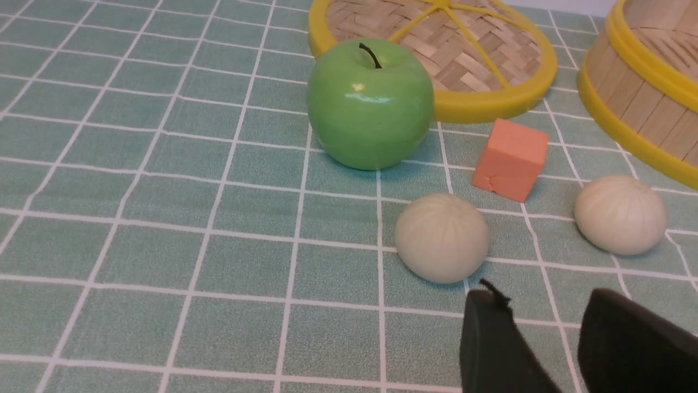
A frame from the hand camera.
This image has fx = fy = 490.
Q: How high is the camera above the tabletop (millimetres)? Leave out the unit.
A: 218
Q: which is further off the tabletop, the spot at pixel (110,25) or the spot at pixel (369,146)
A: spot at pixel (369,146)
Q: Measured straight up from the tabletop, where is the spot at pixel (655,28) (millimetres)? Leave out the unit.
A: 31
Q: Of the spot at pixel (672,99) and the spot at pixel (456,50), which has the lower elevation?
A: spot at pixel (456,50)
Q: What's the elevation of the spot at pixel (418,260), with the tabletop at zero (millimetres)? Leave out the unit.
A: 19
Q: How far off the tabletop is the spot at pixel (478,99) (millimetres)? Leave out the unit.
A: 18
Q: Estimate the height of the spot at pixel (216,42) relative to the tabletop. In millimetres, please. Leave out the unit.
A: 0
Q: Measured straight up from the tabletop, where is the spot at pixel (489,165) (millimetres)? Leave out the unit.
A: 21
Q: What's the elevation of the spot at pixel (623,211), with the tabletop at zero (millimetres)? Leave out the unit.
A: 30
